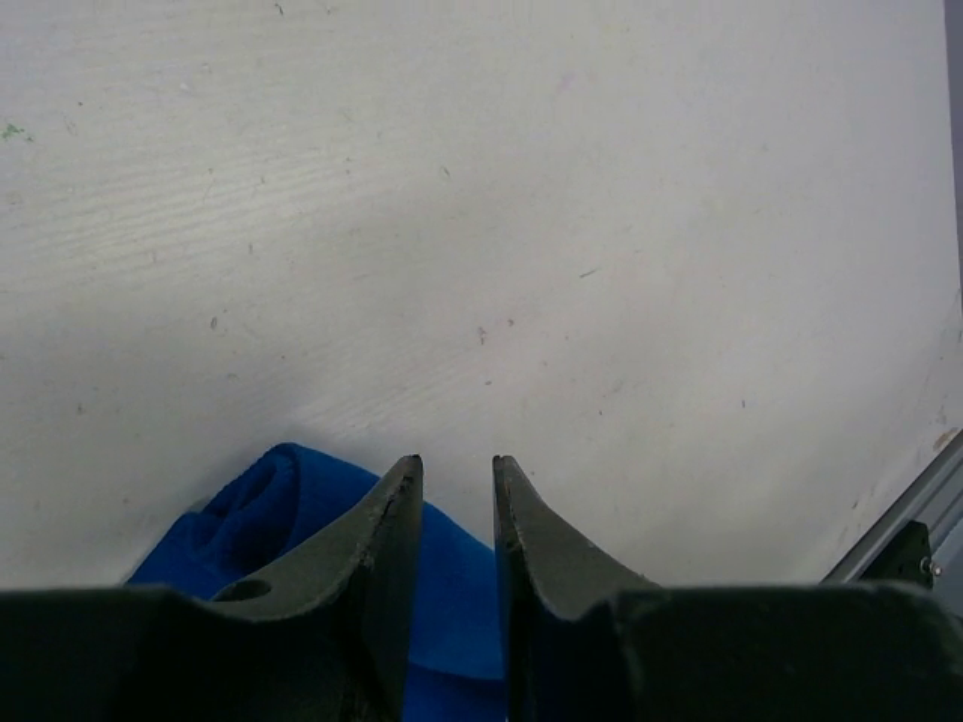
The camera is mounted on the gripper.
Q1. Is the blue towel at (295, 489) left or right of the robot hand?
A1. left

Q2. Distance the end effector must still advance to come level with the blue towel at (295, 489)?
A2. approx. 0.8 cm

